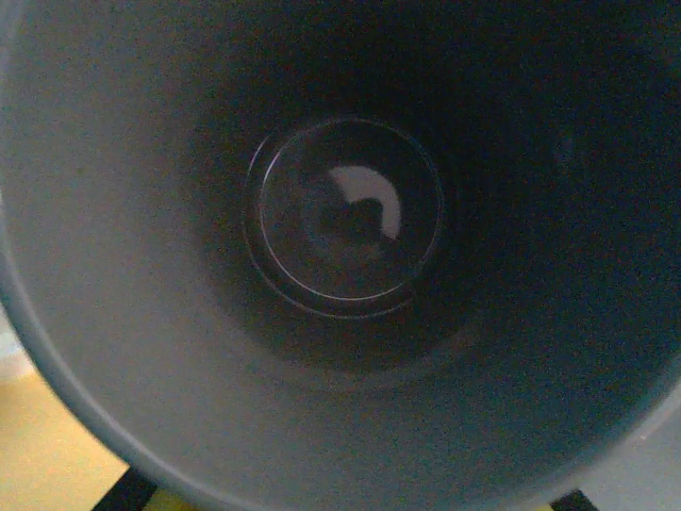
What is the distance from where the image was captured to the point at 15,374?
0.262 m

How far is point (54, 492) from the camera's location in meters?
0.247

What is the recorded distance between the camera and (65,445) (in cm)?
25.8

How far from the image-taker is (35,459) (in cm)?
24.9

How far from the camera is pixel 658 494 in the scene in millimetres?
430

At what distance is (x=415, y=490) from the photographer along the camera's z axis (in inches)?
2.10
